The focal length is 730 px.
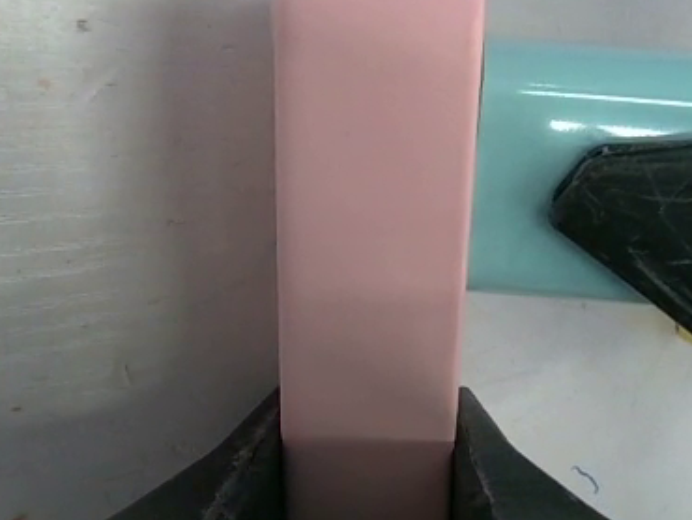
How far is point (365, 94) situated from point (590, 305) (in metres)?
0.14

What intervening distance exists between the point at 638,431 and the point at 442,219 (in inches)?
7.55

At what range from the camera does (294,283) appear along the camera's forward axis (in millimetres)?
103

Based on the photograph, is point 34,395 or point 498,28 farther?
point 498,28

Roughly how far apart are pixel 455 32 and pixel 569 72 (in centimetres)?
2.4

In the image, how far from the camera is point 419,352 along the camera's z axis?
0.343ft

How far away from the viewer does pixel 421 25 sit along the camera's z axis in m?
0.09

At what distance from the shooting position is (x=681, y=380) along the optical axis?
0.864 feet

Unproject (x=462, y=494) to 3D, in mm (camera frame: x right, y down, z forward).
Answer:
(14, 29, 88)

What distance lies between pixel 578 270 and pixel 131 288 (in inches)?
2.91

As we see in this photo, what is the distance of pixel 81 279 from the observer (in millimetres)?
121

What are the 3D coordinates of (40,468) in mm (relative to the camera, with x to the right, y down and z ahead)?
(-50, 35, 125)

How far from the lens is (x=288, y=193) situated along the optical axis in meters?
0.10

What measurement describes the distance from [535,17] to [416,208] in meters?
0.09

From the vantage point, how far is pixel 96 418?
128 mm

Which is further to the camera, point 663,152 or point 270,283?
point 270,283

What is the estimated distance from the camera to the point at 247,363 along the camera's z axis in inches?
5.67

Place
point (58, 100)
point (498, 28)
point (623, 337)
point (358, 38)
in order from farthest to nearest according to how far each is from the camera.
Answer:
point (623, 337) > point (498, 28) > point (58, 100) > point (358, 38)

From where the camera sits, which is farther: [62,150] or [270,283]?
[270,283]

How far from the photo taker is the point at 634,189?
101 millimetres

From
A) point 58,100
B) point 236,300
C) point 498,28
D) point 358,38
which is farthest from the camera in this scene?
point 498,28

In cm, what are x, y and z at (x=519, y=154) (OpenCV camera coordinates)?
(2.6, -1.6, 10.6)
